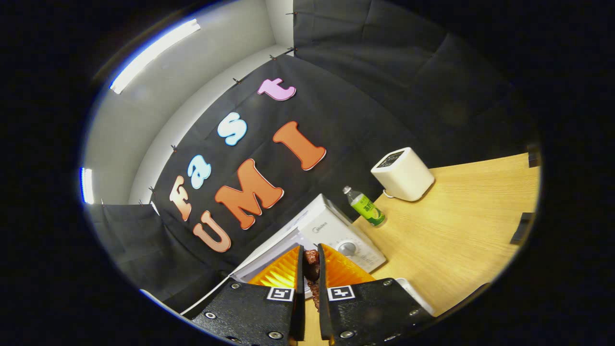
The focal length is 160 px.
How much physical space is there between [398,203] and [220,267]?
1138 mm

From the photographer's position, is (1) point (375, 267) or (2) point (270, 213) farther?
(2) point (270, 213)

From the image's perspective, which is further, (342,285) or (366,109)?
(366,109)

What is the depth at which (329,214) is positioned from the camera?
11.76 inches

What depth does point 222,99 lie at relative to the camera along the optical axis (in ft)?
2.861

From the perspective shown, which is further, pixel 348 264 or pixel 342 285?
pixel 348 264

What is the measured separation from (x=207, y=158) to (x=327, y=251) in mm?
1017

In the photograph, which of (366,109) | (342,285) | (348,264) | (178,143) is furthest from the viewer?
(178,143)

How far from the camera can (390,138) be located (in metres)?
0.745

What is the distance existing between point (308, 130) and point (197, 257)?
1.224m

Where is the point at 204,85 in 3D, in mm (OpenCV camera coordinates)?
(-1003, -996, 969)

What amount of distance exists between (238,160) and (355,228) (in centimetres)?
73.9

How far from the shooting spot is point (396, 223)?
41.7cm

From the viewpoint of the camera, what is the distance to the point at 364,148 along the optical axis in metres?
0.766

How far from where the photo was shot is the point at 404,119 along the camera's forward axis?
0.699m

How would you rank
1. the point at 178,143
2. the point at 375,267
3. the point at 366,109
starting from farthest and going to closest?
the point at 178,143 → the point at 366,109 → the point at 375,267

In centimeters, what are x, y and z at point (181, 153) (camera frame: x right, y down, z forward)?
(-98.4, -20.1, 87.1)

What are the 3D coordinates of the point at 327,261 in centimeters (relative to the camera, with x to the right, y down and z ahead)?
(1.4, 7.2, 9.8)

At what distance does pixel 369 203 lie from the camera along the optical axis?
487 mm

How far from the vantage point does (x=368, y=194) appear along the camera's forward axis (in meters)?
0.760

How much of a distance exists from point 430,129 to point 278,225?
1024 mm

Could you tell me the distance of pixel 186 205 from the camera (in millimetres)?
823

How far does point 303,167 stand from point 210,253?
0.913 m
